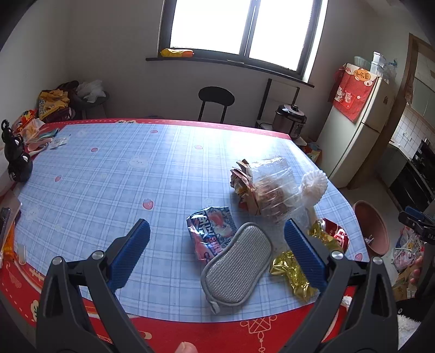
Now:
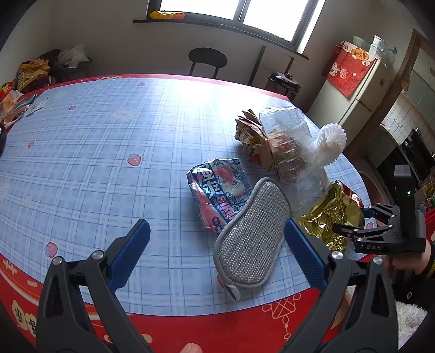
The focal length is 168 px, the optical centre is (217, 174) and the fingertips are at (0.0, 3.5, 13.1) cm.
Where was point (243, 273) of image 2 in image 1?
[224, 293]
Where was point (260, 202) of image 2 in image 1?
[241, 242]
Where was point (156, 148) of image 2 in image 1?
[165, 195]
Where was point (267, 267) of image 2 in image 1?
[246, 291]
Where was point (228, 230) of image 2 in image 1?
[214, 261]
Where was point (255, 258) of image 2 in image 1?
[235, 283]
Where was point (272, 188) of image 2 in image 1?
[253, 231]
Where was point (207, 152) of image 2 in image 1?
[207, 199]
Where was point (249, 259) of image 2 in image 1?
[230, 283]
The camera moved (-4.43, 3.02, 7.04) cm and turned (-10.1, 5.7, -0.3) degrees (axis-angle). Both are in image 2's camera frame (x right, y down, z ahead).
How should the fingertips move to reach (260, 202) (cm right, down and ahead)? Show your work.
Same point in image 1: (241, 242)
Lens distortion: small
Corrected for the turn = (241, 242) rotated by (10.1, -5.7, 0.3) degrees = (223, 209)
Parallax in x = 223 − 260 = -37 px
Pixels from centre = 223 − 217 = 6 px
Depth = (focal length × move right − pixels from centre × move ahead) / parallax = (168 × (-4.43) − 6 × 7.04) / (-37) = (-744.24 − 42.24) / (-37) = -786.48 / (-37) = 21.3 cm
Right of the camera ≈ 5.5 cm
Down from the camera ≈ 3.7 cm
Offset = (right, down, depth) − fingertips = (5.5, 3.7, 21.3) − (0.0, 3.5, 13.1) = (5.5, 0.2, 8.2) cm
Would closing now pinch that exact spot? no
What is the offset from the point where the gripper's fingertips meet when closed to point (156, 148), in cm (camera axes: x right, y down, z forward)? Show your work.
Same point in image 1: (165, 195)
Lens distortion: too large to triangulate
Depth ≈ 28.5 cm
Right of the camera ≈ -11.0 cm
Down from the camera ≈ -4.7 cm
Offset = (right, down, depth) − fingertips = (-11.0, -4.7, 28.5) − (0.0, 3.5, 13.1) = (-11.0, -8.2, 15.4) cm
Would closing now pinch that exact spot? no
